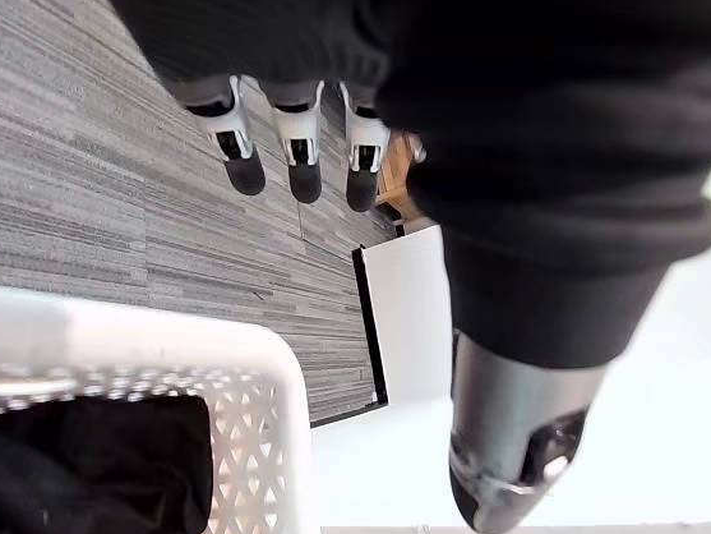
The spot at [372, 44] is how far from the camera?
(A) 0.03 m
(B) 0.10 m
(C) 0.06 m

C

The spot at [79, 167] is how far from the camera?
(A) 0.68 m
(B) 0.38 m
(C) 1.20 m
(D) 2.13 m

A

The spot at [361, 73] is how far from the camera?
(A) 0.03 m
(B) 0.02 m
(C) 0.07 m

C

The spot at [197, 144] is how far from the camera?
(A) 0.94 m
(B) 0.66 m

A

